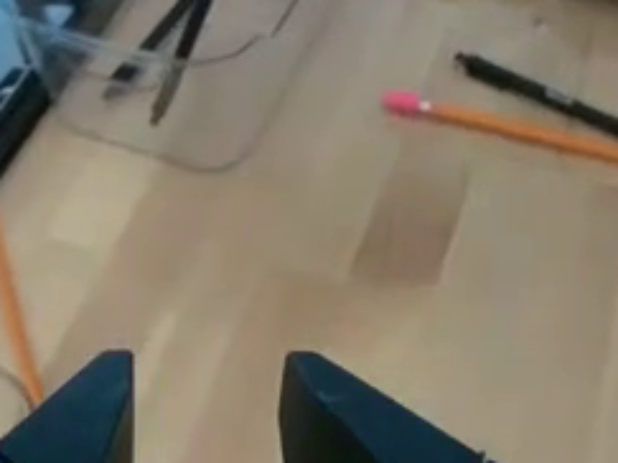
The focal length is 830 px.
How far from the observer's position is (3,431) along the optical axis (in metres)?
0.434

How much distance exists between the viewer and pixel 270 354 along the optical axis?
0.471 m

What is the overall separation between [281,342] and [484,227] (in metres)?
0.146

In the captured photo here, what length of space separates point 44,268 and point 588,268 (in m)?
0.322

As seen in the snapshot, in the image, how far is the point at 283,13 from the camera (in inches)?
25.23

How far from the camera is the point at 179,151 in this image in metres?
0.558

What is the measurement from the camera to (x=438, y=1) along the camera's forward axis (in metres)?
0.653

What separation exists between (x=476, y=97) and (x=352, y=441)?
534 millimetres

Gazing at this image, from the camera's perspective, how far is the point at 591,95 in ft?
1.956

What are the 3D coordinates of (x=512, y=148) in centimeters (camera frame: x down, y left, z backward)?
(-5.3, -12.6, -56.7)

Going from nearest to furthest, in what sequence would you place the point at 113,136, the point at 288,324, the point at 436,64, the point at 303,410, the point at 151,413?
1. the point at 303,410
2. the point at 151,413
3. the point at 288,324
4. the point at 113,136
5. the point at 436,64

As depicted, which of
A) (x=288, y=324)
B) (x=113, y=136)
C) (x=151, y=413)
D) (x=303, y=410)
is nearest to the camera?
(x=303, y=410)

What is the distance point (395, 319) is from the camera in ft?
1.603

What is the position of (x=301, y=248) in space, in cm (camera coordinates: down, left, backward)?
(1.0, 0.7, -51.5)

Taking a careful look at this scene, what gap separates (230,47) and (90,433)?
0.568 m

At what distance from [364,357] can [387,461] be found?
1.317 feet

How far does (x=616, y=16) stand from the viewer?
64.3cm

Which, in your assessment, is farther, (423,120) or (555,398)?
(423,120)

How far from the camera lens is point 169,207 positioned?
53.1 centimetres

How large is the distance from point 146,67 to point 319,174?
0.512 feet

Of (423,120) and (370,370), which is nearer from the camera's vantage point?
(370,370)

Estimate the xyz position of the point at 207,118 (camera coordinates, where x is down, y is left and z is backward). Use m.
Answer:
(-0.079, 0.072, -0.577)
